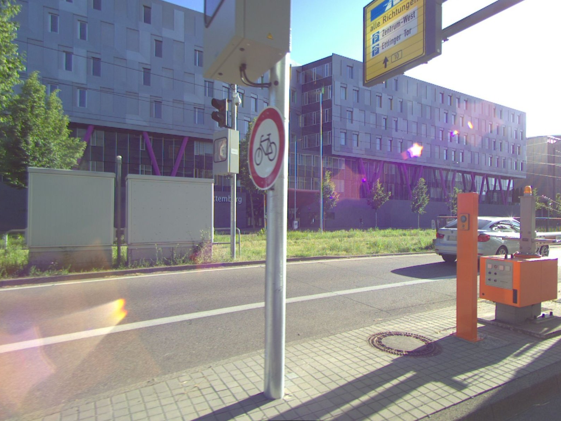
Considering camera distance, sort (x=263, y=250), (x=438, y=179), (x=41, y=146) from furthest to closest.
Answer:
(x=438, y=179)
(x=41, y=146)
(x=263, y=250)

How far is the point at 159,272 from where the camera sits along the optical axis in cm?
810

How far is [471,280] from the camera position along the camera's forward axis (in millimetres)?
3801

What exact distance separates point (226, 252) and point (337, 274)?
4.67m

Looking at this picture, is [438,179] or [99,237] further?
[438,179]

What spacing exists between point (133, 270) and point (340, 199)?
2043 inches

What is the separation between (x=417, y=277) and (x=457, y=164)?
7459 cm

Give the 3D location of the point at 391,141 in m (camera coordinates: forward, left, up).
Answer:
(63.73, -20.85, 12.38)

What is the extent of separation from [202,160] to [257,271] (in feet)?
136

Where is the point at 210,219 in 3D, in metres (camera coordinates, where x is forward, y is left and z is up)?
(9.66, 1.92, -0.23)

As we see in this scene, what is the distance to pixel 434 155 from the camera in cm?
6929

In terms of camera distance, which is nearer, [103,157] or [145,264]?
[145,264]

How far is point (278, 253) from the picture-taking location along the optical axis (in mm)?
11261

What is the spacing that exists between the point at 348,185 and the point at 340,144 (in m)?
7.08

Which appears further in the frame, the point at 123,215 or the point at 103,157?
the point at 103,157

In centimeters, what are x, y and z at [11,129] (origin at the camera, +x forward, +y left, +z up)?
(1628, 1220, 354)

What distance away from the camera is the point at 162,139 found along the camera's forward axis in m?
45.7

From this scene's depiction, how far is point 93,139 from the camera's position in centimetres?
4633

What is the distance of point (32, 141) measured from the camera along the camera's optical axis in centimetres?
1635

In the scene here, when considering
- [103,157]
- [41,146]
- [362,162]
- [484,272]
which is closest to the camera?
[484,272]

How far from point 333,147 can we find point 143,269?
5171cm

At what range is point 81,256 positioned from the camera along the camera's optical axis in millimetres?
8225

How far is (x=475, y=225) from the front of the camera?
3797mm
